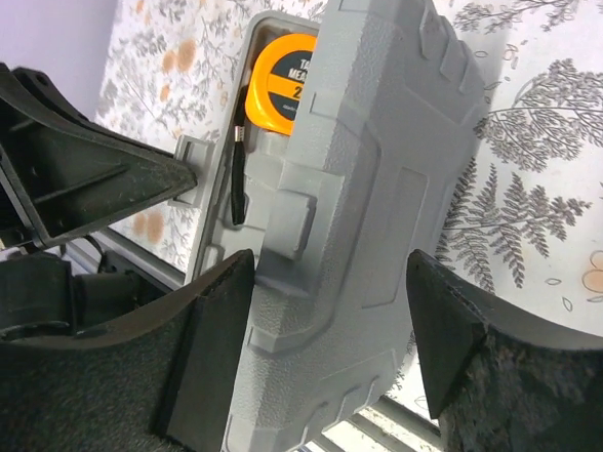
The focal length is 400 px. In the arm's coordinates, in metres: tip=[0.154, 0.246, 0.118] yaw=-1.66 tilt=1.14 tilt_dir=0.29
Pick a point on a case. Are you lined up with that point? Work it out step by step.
Case: pixel (350, 193)
Where the gripper would land if it went straight down: (329, 260)
Error right in the picture ≈ 0.015 m
Error up in the picture ≈ 0.022 m
Picture right, in the arm's axes = (cos(yaw), sin(yaw)) = (cos(-1.66), sin(-1.66)) = (-0.089, -0.996)
Picture up, in the arm's axes = (-sin(yaw), cos(yaw)) = (0.996, -0.089)
Move = error right × picture right + error up × picture up = 0.015 × (-0.089, -0.996) + 0.022 × (0.996, -0.089) = (0.021, -0.017) m
New position = tip + move = (0.154, 0.246) + (0.021, -0.017) = (0.175, 0.229) m
Length of the move = √(0.021² + (-0.017)²) = 0.027 m
Lined up (within 0.02 m)? 0.027 ≥ 0.02, so no
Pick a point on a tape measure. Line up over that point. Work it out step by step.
Tape measure: pixel (283, 62)
Where the gripper would land if it went straight down: (329, 260)
Error right in the picture ≈ -0.056 m
Error up in the picture ≈ 0.107 m
Picture right, in the arm's axes = (cos(yaw), sin(yaw)) = (cos(-1.66), sin(-1.66)) = (-0.089, -0.996)
Picture up, in the arm's axes = (-sin(yaw), cos(yaw)) = (0.996, -0.089)
Move = error right × picture right + error up × picture up = -0.056 × (-0.089, -0.996) + 0.107 × (0.996, -0.089) = (0.112, 0.046) m
New position = tip + move = (0.154, 0.246) + (0.112, 0.046) = (0.266, 0.292) m
Length of the move = √(0.112² + 0.046²) = 0.121 m
Lined up to begin with (within 0.02 m)? 0.121 ≥ 0.02, so no
